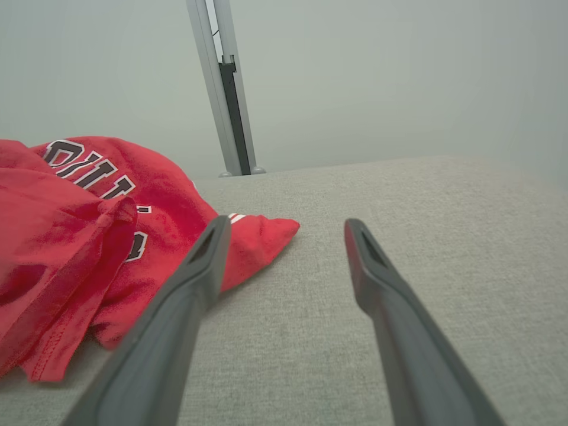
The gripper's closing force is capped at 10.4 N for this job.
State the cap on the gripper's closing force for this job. The closing force is capped at 10.4 N.
Report the point-to-point distance between the spot at pixel x=324, y=129 and the garment at x=61, y=236. Reply in plain English. Straight-line distance, the spot at pixel x=324, y=129 to the garment at x=61, y=236: 58.4 cm.
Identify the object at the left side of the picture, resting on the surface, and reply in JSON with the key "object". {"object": "red garment with printed lettering"}
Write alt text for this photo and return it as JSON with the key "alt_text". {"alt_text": "Two gripper fingers over a light grey surface, with a crumpled red garment with lettering on the left"}
Depth of the garment at x=61, y=236 from the viewer? Use a full sentence. In camera coordinates, the garment at x=61, y=236 has a depth of 17.8 cm.
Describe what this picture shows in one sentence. A gripper's two dark fingers reach over a pale grey surface where a rumpled red garment with printed lettering lies to the left, with a metal post and a plain pale wall behind.
